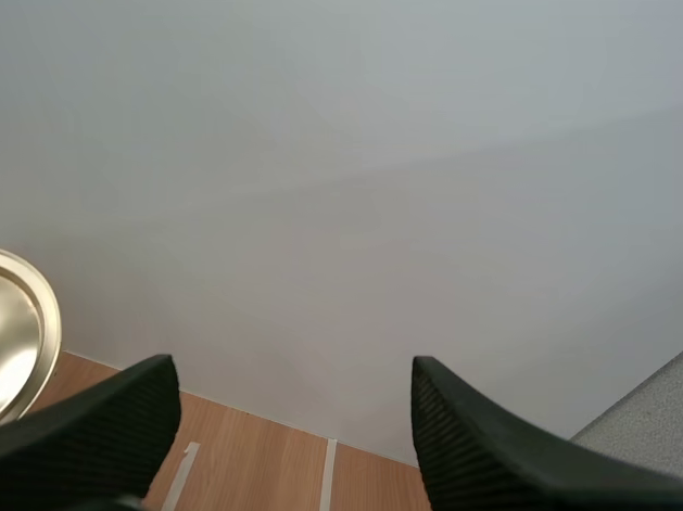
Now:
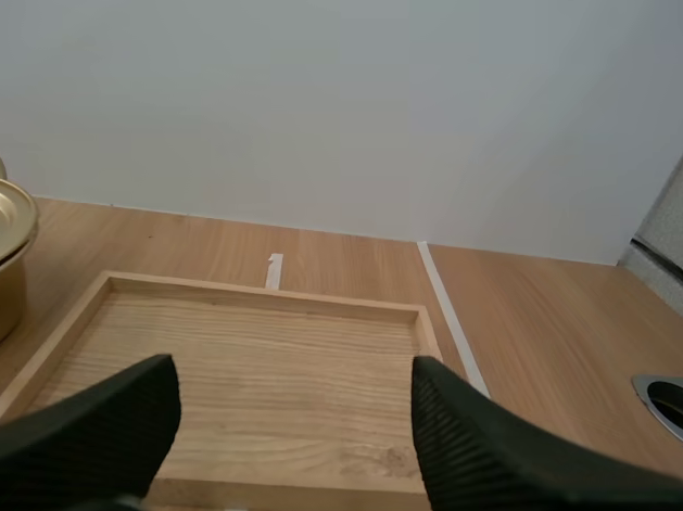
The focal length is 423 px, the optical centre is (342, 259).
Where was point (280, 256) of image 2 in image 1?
[196, 447]
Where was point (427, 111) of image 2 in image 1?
[353, 360]
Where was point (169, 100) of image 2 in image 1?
[130, 301]
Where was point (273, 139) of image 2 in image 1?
[215, 346]
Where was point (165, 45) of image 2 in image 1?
[133, 267]
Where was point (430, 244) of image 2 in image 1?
[339, 444]
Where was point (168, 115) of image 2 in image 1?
[127, 309]
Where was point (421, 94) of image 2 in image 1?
[350, 350]
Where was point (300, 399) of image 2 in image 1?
out of view
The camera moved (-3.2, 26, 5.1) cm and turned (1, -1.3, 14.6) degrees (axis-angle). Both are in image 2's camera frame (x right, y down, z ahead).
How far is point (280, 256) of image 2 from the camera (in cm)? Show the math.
Match in image 1: (196, 447)
Lens distortion: small
With the camera's turn undone = (196, 447) rotated by (-1, 1.3, -14.6) degrees = (258, 484)
Shift in y = 484 − 256 = 228 px
Pixels from centre = 484 − 259 = 225 px
Depth = (focal length × move down − pixels from centre × move ahead) ÷ shift = (423 × 26 − 225 × 5.1) ÷ 228 = (10998 − 1147.5) ÷ 228 = 9850.5 ÷ 228 = 43.2 cm
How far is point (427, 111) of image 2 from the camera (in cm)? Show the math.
Match in image 1: (353, 360)
Lens distortion: small
With the camera's turn undone = (353, 360) rotated by (-1, 1.3, -14.6) degrees = (389, 361)
Shift in y = 361 − 111 = 250 px
Pixels from centre = 361 − 259 = 102 px
Depth = (focal length × move down − pixels from centre × move ahead) ÷ shift = (423 × 26 − 102 × 5.1) ÷ 250 = (10998 − 520.2) ÷ 250 = 10477.8 ÷ 250 = 41.9 cm
